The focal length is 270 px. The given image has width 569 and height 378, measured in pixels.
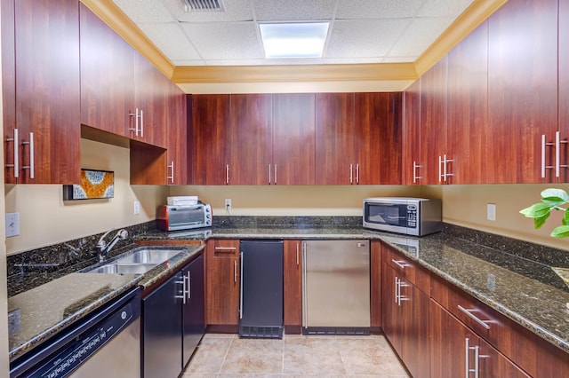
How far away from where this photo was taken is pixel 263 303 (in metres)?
2.42

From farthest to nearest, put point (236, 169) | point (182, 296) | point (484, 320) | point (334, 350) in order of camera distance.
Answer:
point (236, 169)
point (334, 350)
point (182, 296)
point (484, 320)

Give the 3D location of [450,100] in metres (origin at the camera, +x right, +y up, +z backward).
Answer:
(1.11, 0.59, -1.81)

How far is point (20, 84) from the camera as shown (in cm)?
103

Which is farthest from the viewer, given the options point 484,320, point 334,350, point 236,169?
point 236,169

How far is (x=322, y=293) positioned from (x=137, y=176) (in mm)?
1936

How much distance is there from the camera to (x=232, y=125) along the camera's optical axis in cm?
270

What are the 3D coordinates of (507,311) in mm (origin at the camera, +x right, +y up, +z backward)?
(805, -442, -979)

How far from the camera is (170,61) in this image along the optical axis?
109 inches

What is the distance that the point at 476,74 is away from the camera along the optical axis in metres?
1.54

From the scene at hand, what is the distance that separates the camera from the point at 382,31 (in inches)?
87.0

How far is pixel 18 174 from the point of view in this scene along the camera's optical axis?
3.34ft

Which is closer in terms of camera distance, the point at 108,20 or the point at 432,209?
the point at 108,20

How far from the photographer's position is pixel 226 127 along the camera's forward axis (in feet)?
8.86

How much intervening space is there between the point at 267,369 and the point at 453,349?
131 cm

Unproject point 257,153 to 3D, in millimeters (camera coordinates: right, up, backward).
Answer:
(-270, 350, -2695)

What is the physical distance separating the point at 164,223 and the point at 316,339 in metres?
1.78

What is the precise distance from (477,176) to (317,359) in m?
1.75

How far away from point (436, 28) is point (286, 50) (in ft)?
4.13

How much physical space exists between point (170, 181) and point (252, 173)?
76cm

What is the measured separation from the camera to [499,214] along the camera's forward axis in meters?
1.87

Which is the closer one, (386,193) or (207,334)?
(207,334)

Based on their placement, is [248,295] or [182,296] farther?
[248,295]
